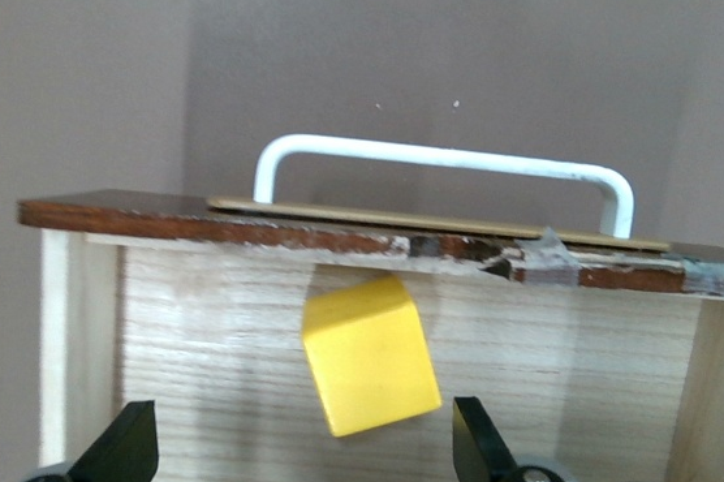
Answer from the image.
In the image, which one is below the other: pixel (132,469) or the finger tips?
Pixel (132,469).

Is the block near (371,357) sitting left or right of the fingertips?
Right.

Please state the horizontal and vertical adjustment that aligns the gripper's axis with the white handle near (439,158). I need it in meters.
0.054 m to the right and 0.082 m up.

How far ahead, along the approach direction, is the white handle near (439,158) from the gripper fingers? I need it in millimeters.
57 mm.

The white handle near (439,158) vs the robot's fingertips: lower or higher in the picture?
Higher.

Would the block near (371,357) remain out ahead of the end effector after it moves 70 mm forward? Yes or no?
No.

